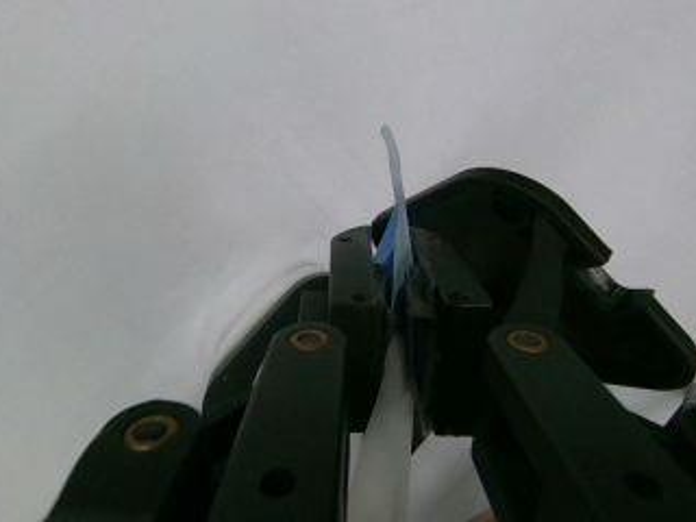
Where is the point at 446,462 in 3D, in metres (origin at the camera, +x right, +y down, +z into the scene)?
(0.055, 0.113, 0.265)

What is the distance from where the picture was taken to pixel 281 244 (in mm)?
240

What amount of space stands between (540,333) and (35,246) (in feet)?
0.742

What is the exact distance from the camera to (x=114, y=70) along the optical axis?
219 millimetres

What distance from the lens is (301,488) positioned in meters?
0.048

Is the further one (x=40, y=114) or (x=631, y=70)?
(x=631, y=70)

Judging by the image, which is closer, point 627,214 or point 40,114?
point 40,114

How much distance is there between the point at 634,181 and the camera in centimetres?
28.3

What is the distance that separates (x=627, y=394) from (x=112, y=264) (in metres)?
0.304

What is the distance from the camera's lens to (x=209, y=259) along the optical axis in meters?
0.233

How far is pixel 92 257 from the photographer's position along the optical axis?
22.1cm

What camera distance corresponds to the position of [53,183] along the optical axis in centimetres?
21.6

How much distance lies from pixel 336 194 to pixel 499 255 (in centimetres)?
15.5

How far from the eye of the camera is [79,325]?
22.1cm

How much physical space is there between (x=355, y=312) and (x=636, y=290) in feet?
0.210

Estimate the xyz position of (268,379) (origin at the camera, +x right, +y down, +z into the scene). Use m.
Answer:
(-0.011, 0.016, 0.065)

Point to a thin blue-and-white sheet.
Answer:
(396,231)

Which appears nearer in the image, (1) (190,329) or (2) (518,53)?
(1) (190,329)
